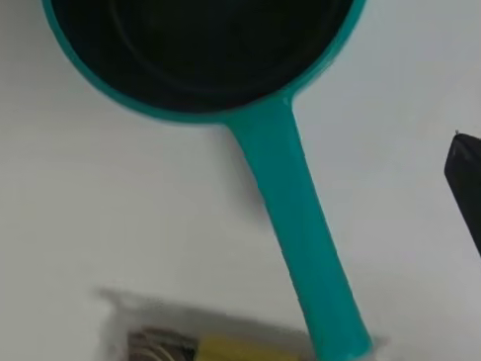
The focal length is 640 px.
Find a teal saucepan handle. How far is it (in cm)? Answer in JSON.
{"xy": [262, 123], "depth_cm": 21.2}
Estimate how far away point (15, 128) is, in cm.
30.2
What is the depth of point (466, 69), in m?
0.254
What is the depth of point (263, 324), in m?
0.289
